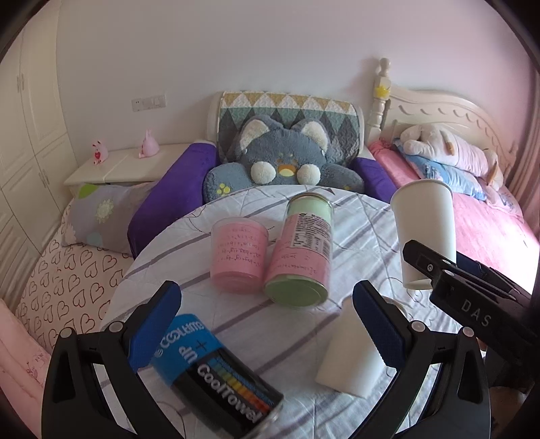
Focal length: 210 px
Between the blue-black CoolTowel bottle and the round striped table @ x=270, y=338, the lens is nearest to the blue-black CoolTowel bottle.
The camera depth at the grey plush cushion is 775 millimetres.
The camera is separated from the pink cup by 201 millimetres.
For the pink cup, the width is 60 millimetres.
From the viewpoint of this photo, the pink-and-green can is 190 millimetres away.
